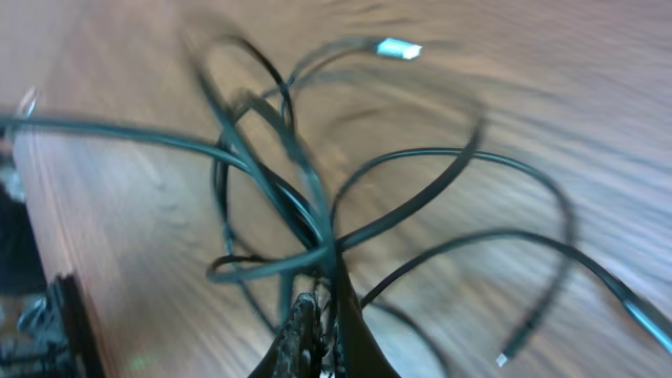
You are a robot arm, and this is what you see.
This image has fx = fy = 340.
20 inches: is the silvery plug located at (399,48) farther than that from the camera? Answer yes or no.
no
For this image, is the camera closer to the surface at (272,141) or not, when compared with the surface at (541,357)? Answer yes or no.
no
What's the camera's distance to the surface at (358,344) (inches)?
2.6
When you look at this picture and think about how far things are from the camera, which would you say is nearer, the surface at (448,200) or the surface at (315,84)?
surface at (448,200)
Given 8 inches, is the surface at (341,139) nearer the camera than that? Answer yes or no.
no
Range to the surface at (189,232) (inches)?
14.2
